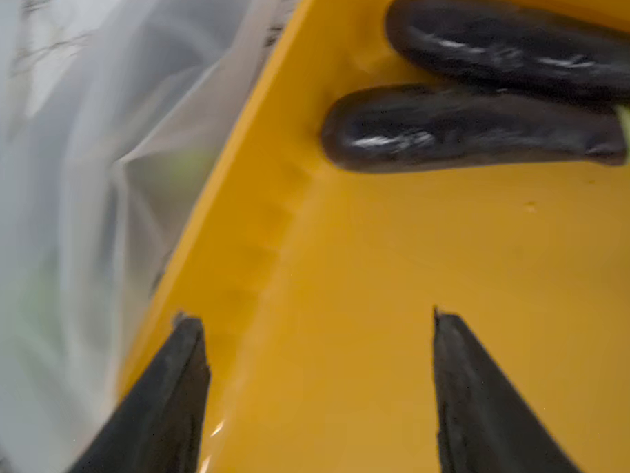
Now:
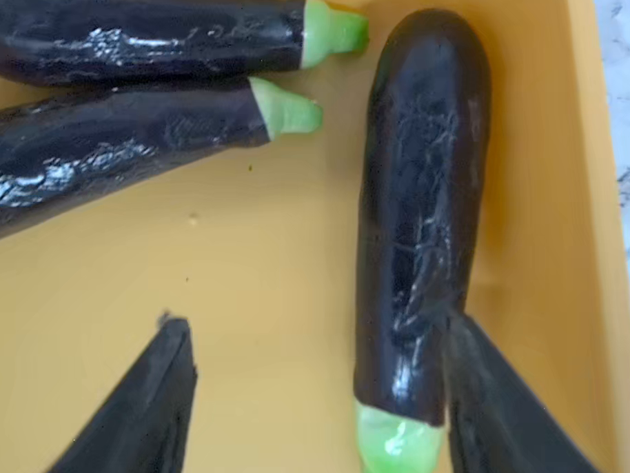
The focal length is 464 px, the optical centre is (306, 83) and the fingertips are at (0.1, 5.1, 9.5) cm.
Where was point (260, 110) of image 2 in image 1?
[623, 136]
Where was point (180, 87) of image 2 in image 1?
[556, 100]
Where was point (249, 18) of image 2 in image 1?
out of view
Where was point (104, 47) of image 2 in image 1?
[498, 56]
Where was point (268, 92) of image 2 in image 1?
out of view
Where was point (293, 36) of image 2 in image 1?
out of view
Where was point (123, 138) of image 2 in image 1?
[508, 129]
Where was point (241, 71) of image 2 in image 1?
[606, 98]
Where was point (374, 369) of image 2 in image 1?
out of view
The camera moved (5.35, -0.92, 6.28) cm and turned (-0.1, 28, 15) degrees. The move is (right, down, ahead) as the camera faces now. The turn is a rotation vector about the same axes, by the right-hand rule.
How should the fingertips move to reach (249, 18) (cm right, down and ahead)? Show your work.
Same point in image 1: out of view, so can't triangulate
Estimated depth ≈ 17.5 cm
Right of the camera ≈ -2.1 cm
Down from the camera ≈ -2.3 cm
From the fingertips = (right, down, depth) − fingertips = (-2.1, -2.3, 17.5) − (0.1, 5.1, 9.5) = (-2.2, -7.4, 8.0) cm
Between the fingers? no
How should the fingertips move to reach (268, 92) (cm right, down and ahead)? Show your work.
Same point in image 1: out of view, so can't triangulate
Estimated depth ≈ 17.4 cm
Right of the camera = (x − centre x) × depth ÷ focal length = (268 − 306) × 17.4 ÷ 464 = -1.4 cm
Down from the camera = (y − centre y) × depth ÷ focal length = (92 − 83) × 17.4 ÷ 464 = 0.3 cm
From the fingertips = (right, down, depth) − fingertips = (-1.4, 0.3, 17.4) − (0.1, 5.1, 9.5) = (-1.5, -4.8, 7.9) cm
Between the fingers? no
